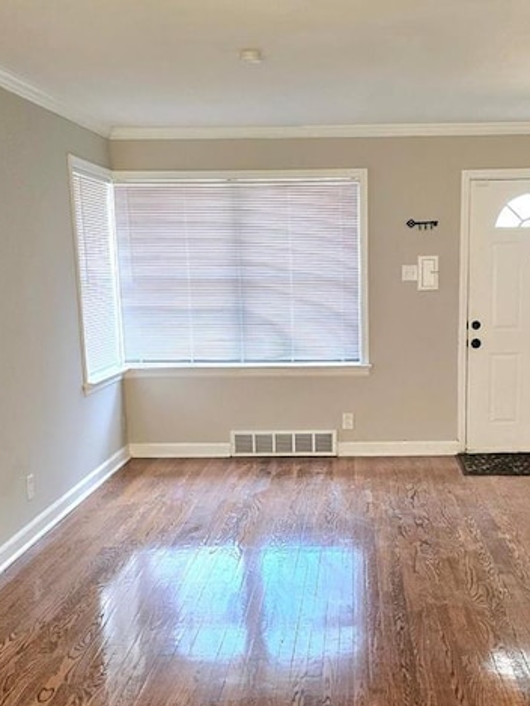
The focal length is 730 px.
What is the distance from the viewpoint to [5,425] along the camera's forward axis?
394 centimetres

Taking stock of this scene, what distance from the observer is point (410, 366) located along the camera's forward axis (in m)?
5.63

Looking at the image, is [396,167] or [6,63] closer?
[6,63]

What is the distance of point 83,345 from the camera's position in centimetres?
507

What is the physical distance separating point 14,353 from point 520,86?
10.4 ft

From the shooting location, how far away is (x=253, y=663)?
2768mm

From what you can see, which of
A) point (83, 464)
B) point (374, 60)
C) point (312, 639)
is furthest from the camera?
point (83, 464)

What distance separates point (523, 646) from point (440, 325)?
3164 mm

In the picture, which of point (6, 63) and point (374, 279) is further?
point (374, 279)

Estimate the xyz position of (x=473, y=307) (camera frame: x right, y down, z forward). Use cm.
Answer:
(161, -34, 552)

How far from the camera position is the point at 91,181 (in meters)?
5.38

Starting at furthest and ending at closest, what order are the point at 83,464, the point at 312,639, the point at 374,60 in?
the point at 83,464 > the point at 374,60 > the point at 312,639

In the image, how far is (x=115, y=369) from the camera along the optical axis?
5691 mm

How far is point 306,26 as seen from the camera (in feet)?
10.3

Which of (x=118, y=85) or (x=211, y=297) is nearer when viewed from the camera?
(x=118, y=85)

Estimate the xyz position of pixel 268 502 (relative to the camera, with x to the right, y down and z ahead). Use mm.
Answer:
(30, 984, 4748)

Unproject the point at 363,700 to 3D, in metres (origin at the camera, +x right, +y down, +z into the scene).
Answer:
(0.35, 1.23, 2.46)

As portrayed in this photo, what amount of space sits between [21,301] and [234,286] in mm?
1937

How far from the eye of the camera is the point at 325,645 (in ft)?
9.40

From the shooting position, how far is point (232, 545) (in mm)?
4010

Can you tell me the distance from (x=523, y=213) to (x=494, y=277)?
0.52 metres

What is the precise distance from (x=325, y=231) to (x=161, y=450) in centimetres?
218

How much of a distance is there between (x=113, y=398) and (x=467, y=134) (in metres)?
3.30
